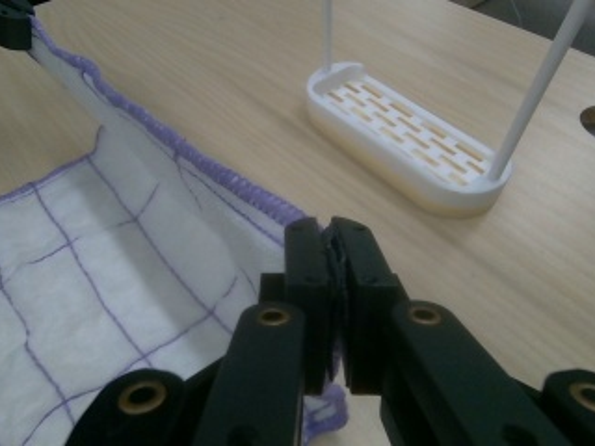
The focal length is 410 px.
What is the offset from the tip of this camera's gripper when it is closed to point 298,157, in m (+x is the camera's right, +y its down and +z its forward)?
(-0.005, -0.056, 0.191)

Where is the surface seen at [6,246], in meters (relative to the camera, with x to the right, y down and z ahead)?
(-0.192, 0.015, 0.259)

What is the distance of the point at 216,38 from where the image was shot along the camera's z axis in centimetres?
41.3

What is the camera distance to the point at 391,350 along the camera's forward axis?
70 mm

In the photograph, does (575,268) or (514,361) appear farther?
(575,268)

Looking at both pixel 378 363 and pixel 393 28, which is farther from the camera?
pixel 393 28

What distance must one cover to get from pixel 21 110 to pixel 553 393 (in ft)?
1.384

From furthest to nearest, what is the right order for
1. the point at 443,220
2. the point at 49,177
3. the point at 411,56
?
the point at 411,56 → the point at 49,177 → the point at 443,220

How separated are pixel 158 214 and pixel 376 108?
18.2 cm

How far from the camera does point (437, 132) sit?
298 millimetres

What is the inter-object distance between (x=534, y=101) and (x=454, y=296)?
11.0cm

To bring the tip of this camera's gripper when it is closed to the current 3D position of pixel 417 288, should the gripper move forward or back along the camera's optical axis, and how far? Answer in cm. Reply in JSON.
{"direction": "forward", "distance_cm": 12.2}

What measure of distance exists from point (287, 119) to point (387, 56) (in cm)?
13.2

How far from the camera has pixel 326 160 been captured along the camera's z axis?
0.300 m

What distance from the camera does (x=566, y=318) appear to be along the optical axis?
0.222m

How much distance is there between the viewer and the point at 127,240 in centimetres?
25.9

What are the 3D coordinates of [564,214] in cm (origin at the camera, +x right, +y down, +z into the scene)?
(17.3, -0.5, 26.6)

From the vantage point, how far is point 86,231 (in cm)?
26.5

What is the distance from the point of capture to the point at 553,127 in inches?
12.56

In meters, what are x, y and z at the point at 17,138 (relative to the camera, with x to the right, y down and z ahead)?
(-0.231, -0.070, 0.325)

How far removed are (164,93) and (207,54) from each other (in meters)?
0.070

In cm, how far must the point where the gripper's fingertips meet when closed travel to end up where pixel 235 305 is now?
12.9

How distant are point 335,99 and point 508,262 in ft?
0.576

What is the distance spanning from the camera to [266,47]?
399 mm

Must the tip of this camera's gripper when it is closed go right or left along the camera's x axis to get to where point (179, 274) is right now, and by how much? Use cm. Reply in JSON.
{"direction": "left", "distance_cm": 7.7}

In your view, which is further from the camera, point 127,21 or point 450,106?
point 127,21

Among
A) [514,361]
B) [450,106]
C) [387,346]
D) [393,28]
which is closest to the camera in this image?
[387,346]
